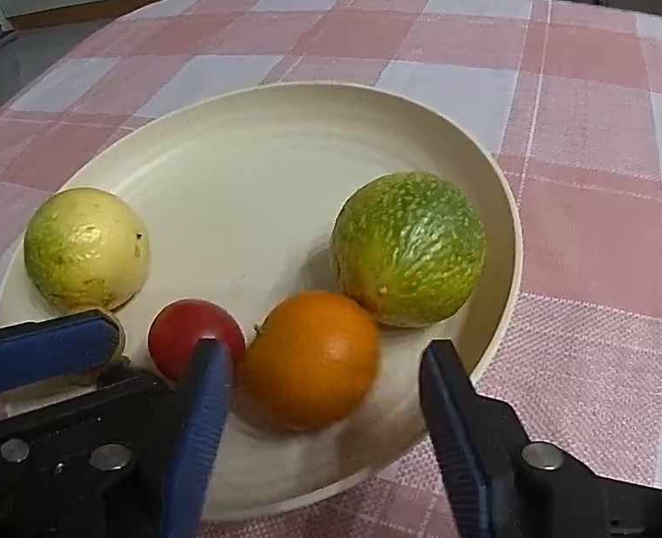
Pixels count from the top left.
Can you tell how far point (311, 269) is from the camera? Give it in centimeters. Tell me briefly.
The range from the camera to point (311, 269) is 20cm.
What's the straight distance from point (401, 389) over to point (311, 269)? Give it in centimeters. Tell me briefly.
As the crow flies, point (401, 389) to point (311, 269) is 6cm.
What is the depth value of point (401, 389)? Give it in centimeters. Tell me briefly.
The estimated depth of point (401, 389) from the camera is 15cm.
